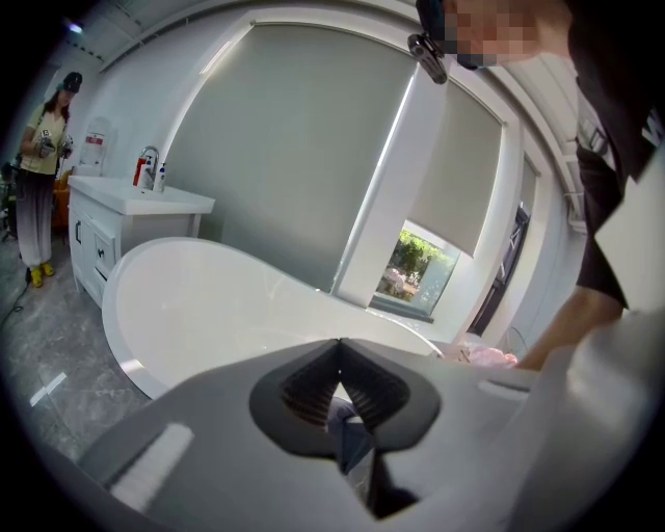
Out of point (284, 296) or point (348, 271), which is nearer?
point (284, 296)

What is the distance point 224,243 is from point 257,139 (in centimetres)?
68.5

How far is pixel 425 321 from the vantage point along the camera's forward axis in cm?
125.1

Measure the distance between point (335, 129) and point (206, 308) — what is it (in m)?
1.139

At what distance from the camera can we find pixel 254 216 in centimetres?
85.8

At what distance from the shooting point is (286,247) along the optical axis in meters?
0.921

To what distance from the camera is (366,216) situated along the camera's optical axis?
789mm

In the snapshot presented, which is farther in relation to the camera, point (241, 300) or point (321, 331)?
point (321, 331)

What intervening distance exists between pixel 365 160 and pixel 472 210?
2.967 feet

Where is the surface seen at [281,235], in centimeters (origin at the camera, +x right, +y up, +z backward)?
(-34.1, 17.2, -90.0)

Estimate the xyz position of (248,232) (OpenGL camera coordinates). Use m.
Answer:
(-0.547, 0.195, -0.875)

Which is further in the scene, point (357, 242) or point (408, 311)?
point (408, 311)

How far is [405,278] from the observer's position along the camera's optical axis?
126.4 cm

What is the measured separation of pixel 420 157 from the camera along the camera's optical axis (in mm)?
706

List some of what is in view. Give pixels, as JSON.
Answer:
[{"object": "standing person", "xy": [41, 165]}, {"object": "white vanity", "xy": [134, 208]}]

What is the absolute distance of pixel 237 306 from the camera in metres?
0.619

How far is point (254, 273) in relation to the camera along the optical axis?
2.282 ft

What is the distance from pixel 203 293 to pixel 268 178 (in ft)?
2.333
